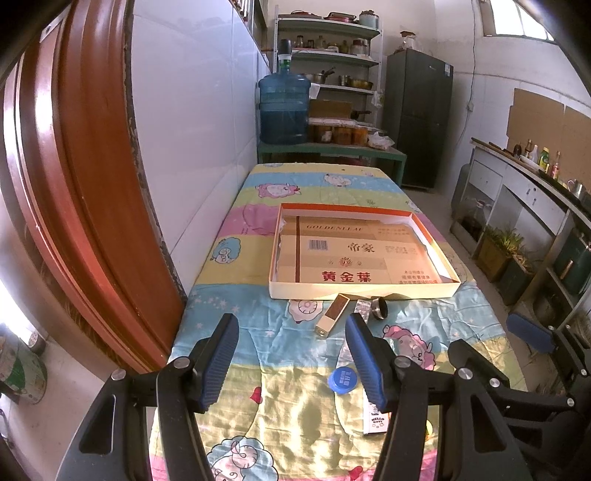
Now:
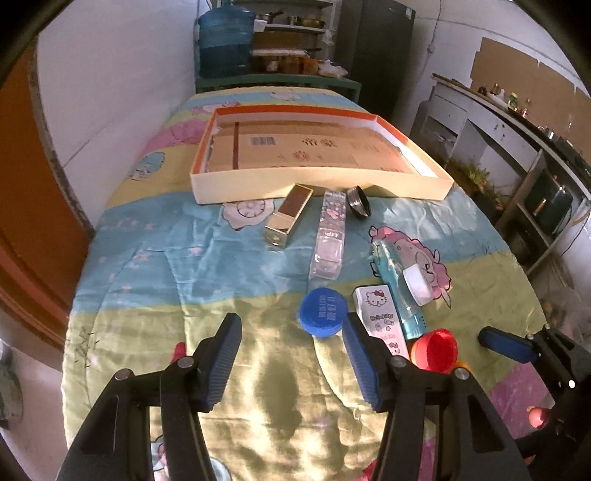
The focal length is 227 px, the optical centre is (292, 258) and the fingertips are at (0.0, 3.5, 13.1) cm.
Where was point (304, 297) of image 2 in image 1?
[333, 370]
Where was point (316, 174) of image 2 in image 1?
[354, 288]
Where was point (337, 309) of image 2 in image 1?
[350, 379]
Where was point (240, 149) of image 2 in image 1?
[301, 253]
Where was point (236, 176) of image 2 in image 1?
[299, 286]
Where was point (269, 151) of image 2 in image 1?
[323, 257]
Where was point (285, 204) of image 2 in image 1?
[330, 310]
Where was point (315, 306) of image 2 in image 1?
[338, 376]
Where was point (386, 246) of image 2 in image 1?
[392, 341]
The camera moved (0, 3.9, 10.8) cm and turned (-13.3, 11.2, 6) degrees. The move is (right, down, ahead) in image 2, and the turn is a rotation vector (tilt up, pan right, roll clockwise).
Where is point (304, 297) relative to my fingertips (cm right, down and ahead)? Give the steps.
Same point in image 1: (333, 370)
Lens distortion: too large to triangulate
Depth: about 13.1 cm
Right of the camera = (x - centre x) * depth / focal length = (304 - 292) * 13.1 / 227 = 0.7 cm
Down from the camera = (y - centre y) * depth / focal length = (297 - 258) * 13.1 / 227 = 2.3 cm
From the fingertips = (right, down, depth) - fingertips = (0.7, 2.3, 13.1) - (0.0, 3.5, 13.1) = (0.7, -1.2, 0.0) cm
Is that point where the fingertips would close? maybe
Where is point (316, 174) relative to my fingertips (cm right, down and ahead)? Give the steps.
Same point in image 1: (354, 288)
Lens distortion: too large to triangulate
Depth: about 19.0 cm
Right of the camera: about 2.2 cm
Down from the camera: about -7.4 cm
From the fingertips = (right, down, depth) - fingertips = (2.2, -7.4, 19.0) - (0.0, 3.5, 13.1) = (2.2, -10.9, 5.9) cm
Is that point where the fingertips would close? no
